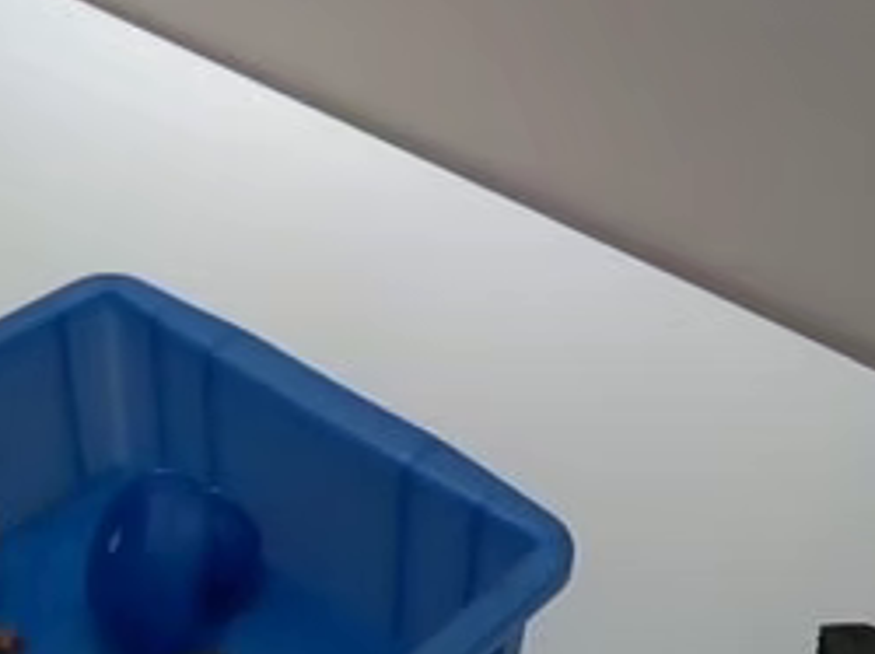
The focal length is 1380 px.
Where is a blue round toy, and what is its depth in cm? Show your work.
Position in the image: (169, 547)
Opposite edges: (102, 628), (230, 500)
Apparent size = √((230 − 102)² + (628 − 500)²) = 181 px
True size ≈ 5.0 cm
Depth = focal length × true size / apparent size = 1380 × 5.0 / 181 = 38.1 cm
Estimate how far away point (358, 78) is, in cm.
64.9
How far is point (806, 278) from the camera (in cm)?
54.6
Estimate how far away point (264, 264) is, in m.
0.553
